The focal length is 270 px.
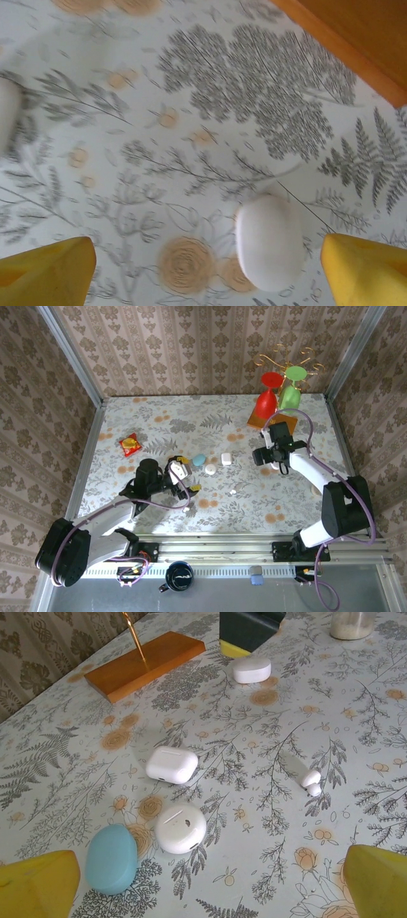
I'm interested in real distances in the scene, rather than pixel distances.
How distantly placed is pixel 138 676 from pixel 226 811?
1.031 ft

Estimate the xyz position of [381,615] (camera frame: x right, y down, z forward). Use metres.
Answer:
(0.322, -0.270, 0.469)

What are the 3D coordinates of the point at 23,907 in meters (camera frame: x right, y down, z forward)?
(-0.047, 0.038, 0.070)

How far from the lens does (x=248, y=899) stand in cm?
20.6

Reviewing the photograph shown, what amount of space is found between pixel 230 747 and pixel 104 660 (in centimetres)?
42.8

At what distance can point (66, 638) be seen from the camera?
57.9cm

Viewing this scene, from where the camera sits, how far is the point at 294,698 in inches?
14.24

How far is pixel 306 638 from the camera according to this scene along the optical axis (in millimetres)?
468

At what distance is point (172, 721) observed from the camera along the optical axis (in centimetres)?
38.2

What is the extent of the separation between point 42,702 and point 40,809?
0.929 feet

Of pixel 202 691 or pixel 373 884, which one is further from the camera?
pixel 202 691

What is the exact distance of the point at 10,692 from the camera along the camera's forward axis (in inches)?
19.81

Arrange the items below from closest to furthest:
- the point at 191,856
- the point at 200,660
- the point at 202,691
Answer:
the point at 191,856, the point at 202,691, the point at 200,660

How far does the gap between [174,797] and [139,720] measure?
0.166 meters

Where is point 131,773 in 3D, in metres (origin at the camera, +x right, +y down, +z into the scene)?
(-0.089, 0.010, 0.327)

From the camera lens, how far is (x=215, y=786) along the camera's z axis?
0.941 feet

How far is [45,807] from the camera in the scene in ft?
1.046

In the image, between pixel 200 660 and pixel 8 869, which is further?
pixel 200 660

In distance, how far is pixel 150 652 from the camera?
52.3 cm

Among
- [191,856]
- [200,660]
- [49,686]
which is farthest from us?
[49,686]

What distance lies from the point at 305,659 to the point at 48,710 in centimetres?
46.0

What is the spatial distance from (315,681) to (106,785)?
0.319m

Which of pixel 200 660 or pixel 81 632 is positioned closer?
pixel 200 660
